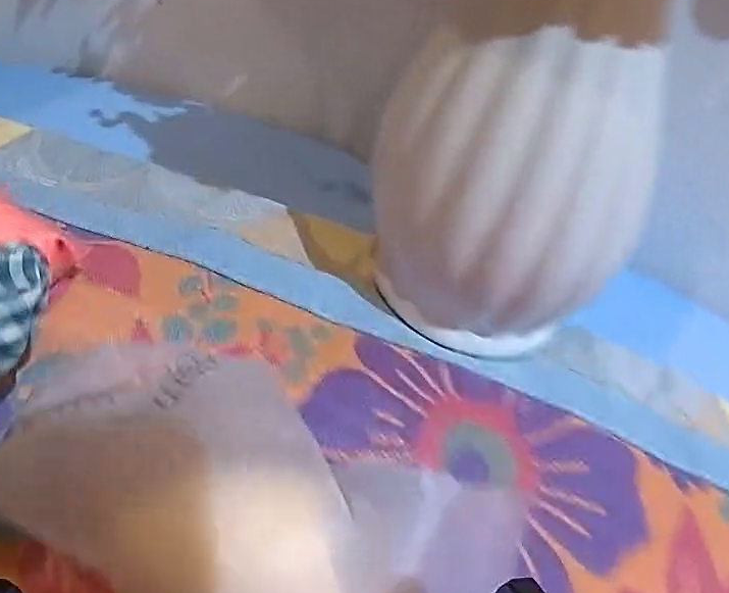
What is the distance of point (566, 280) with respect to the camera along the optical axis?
0.595 ft

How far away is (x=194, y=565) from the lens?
0.102 meters

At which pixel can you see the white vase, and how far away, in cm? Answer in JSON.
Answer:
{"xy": [513, 182], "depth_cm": 16.5}

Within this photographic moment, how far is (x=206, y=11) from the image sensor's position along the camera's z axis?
285 millimetres

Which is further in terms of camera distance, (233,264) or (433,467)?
(233,264)

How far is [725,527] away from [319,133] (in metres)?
0.250

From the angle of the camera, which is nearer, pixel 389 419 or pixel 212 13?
pixel 389 419

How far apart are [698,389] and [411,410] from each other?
0.455 ft

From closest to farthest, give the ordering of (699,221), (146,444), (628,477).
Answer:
1. (146,444)
2. (628,477)
3. (699,221)

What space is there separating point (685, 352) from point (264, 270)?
0.607 feet

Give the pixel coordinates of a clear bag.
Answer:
(248,508)

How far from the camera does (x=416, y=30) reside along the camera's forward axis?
26.5cm

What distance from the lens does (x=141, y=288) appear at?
0.192 m

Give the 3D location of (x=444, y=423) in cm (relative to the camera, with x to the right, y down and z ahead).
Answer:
(2.4, 3.6, 18.1)

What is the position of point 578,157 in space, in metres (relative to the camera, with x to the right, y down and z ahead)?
(0.058, -0.038, 0.160)

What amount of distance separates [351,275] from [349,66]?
4.64 inches

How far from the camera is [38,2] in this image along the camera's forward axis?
29.9 centimetres

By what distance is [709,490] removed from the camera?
190mm

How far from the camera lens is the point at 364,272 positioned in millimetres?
230
